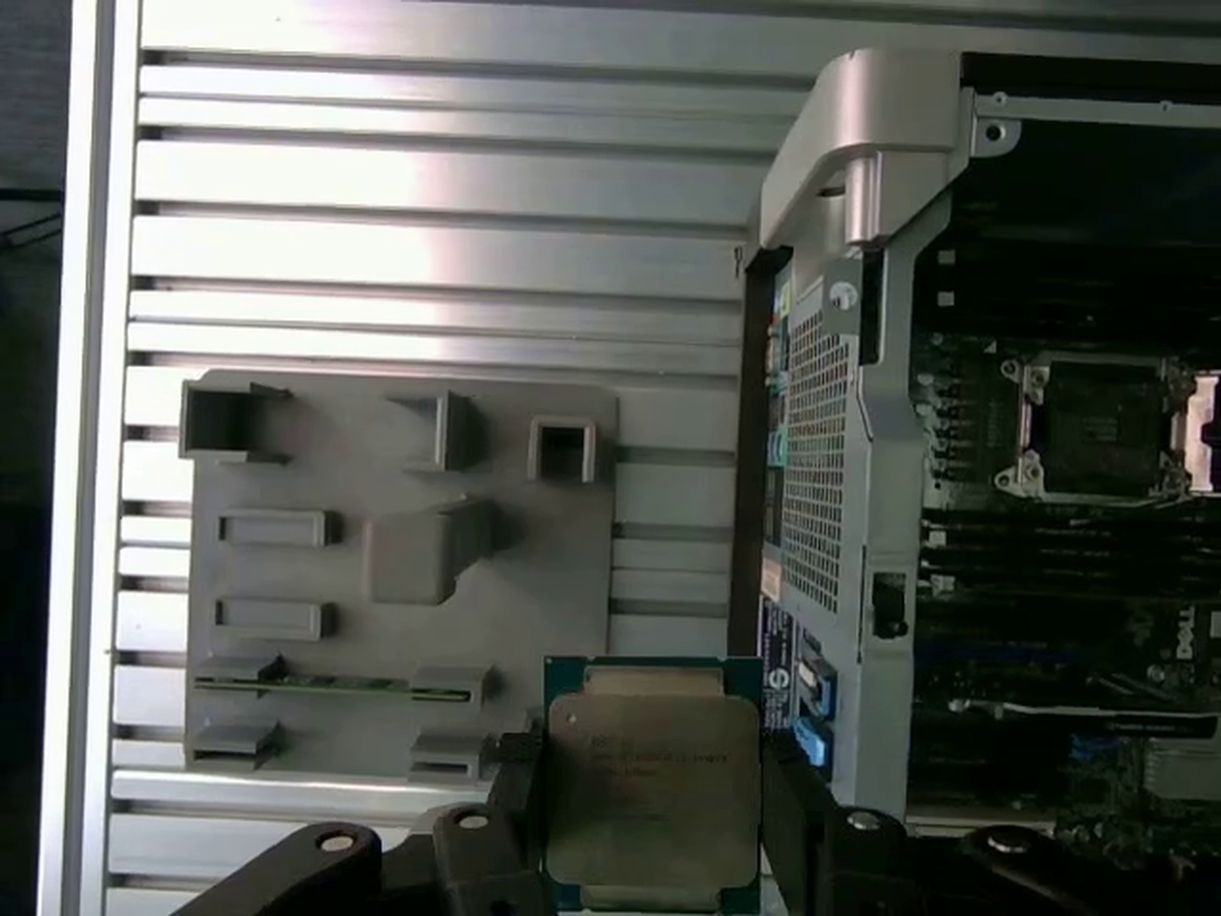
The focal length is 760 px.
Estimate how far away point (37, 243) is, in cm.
125.3
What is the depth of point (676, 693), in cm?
15.3
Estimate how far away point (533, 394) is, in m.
0.392
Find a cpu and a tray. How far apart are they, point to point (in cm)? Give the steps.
Cpu: pixel (649, 783), depth ≈ 15.1 cm
Tray: pixel (403, 575), depth ≈ 25.1 cm
Gap across the image ≈ 8.1 cm
Depth gap = 25.1 - 15.1 = 10.0 cm
Total distance = sqrt(gap across the image^2 + depth gap^2) = sqrt(8.1^2 + 10.0^2) = 12.9 cm
